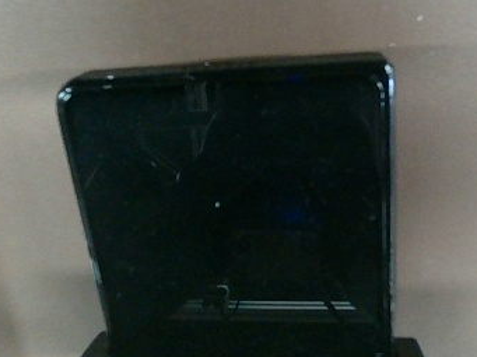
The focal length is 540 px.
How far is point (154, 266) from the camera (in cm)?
12.5
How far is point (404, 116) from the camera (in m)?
0.142
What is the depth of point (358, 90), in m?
0.110
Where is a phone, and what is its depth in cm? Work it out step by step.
Position in the image: (231, 178)
Edge pixels: (95, 275), (392, 272)
Span in the image = sqrt((392 - 95)^2 + (275 - 272)^2) = 297 px
Physical span ≈ 6.9 cm
Distance from the camera = focal length * physical span / span in the image = 540 * 6.9 / 297 = 12.5 cm
